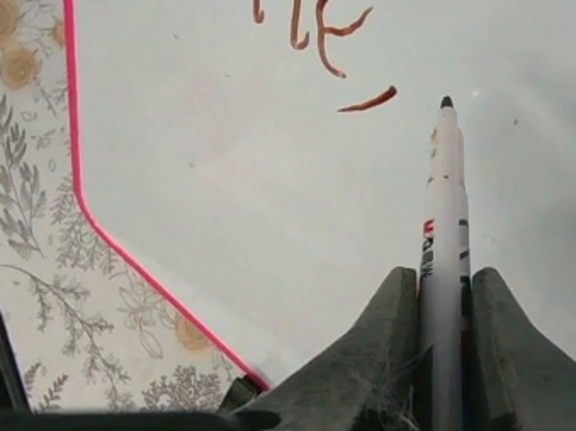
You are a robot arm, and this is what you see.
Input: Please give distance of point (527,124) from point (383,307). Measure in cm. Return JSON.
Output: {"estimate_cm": 9.8}
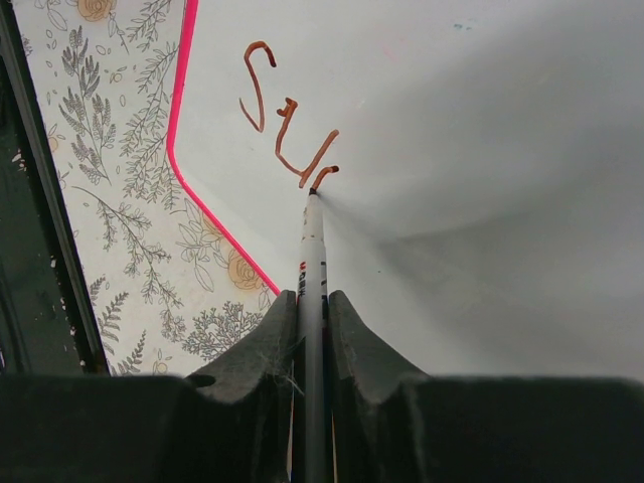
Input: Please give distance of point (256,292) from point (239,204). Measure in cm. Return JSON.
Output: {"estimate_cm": 7.2}
